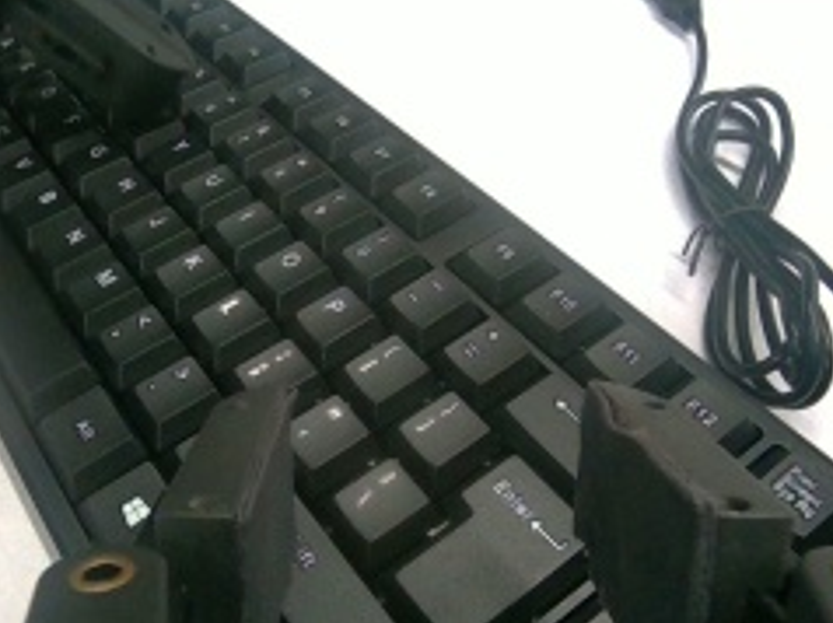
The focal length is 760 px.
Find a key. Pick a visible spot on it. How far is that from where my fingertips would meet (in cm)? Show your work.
Where the fingertips would meet: pixel (429, 445), depth ≈ 11.2 cm
Key: pixel (502, 568), depth ≈ 13.2 cm
Forward = object depth − fingertip depth = 13.2 − 11.2 = 2.0 cm
Right of the fingertips ≈ 1.4 cm
Down from the fingertips ≈ 2.3 cm
Distance = √(forward² + right² + down²) = √(2.0² + 1.4² + 2.3²) = 3.4 cm
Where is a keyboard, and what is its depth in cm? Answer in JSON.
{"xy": [225, 253], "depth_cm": 18.5}
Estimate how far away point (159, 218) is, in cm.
19.1
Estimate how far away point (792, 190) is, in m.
0.221
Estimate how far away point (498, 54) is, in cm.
26.6
